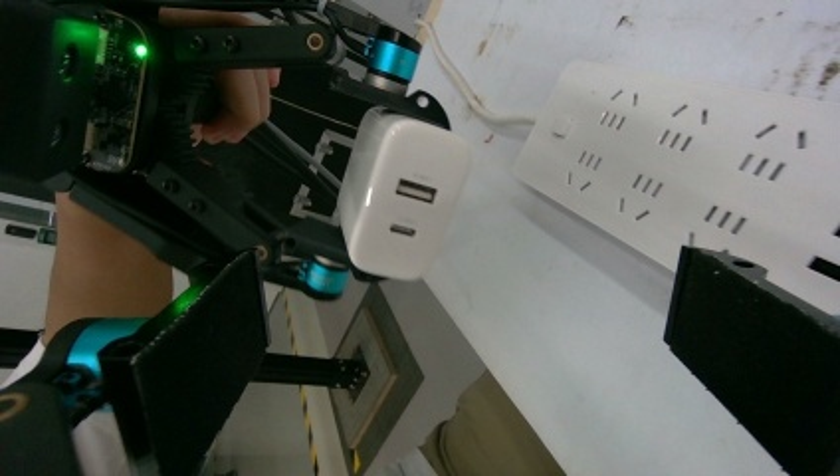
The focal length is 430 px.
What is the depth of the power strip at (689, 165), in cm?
20.9
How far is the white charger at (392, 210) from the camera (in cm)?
13.3
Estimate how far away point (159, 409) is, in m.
0.061
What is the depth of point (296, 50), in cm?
13.1
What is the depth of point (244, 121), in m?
0.185
